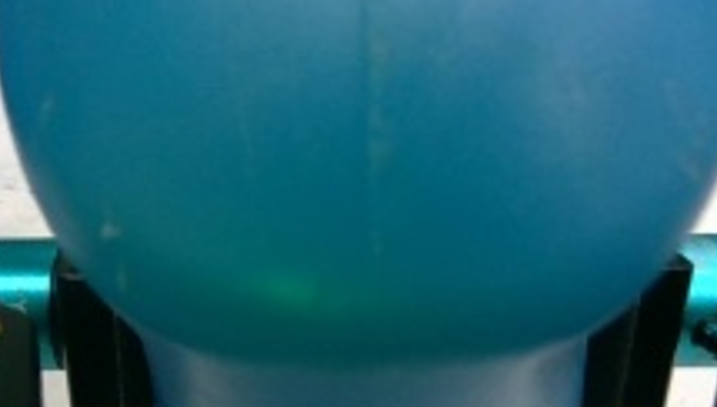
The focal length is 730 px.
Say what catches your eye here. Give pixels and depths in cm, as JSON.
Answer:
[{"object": "bottle", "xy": [358, 58], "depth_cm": 4.7}]

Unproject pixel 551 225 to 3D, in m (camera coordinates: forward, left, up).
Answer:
(0.053, -0.013, -0.001)

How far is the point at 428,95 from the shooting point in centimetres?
4.8

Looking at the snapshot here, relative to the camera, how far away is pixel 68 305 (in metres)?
0.078

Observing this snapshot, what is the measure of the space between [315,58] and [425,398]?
31mm

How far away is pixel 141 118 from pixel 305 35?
13mm

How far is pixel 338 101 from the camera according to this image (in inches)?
1.87

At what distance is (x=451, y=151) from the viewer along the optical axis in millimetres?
50

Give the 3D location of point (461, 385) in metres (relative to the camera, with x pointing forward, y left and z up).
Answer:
(0.063, -0.008, -0.015)

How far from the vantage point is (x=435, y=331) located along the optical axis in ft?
0.181

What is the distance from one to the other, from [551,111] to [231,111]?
21 millimetres

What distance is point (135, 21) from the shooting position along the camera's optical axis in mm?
47

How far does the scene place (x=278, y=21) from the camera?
4.6 centimetres

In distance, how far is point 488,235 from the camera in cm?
5.2
